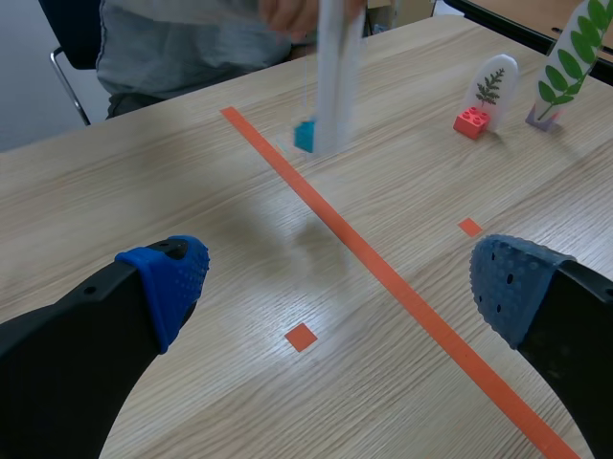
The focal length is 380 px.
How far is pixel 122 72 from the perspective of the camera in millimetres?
613

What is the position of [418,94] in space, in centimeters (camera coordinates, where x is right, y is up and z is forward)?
(15.7, 20.8, 54.5)

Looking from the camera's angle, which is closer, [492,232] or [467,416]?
[467,416]

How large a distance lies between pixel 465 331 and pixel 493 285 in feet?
0.829

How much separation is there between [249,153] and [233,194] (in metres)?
0.070

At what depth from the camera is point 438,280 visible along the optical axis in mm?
358

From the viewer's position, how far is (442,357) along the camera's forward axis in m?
0.314

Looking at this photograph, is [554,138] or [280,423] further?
[554,138]

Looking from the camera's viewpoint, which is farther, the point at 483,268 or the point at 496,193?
the point at 496,193

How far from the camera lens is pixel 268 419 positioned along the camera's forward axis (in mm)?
284

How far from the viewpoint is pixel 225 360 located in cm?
31.0

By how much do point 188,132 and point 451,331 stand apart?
0.388 m

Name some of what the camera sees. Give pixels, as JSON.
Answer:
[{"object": "blue block", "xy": [304, 136]}]

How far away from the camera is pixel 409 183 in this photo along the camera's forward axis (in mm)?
436

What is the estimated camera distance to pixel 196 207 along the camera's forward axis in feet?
1.341

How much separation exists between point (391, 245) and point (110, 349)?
32.8 centimetres

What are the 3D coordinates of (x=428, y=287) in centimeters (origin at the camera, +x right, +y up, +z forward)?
(11.2, -4.7, 35.4)

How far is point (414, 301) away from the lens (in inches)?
13.57
